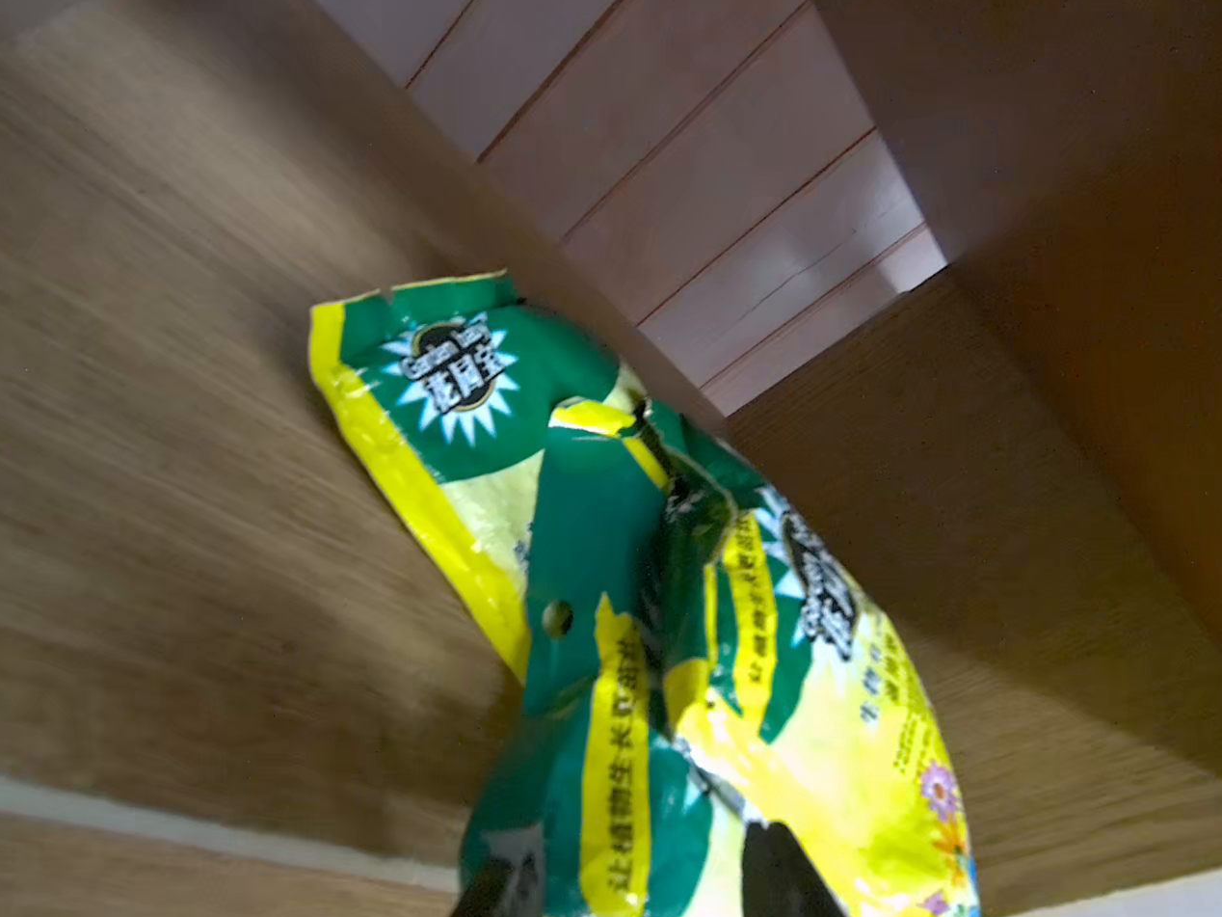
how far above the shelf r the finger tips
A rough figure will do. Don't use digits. five centimetres
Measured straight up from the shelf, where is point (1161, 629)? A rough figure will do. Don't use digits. thirteen centimetres
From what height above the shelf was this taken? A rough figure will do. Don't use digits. twelve centimetres
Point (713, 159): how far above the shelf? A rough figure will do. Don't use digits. six centimetres
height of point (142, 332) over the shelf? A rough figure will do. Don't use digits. zero centimetres
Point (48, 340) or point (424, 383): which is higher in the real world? point (424, 383)
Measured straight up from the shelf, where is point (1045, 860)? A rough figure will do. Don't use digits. seven centimetres
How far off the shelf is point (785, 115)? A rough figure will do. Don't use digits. eleven centimetres
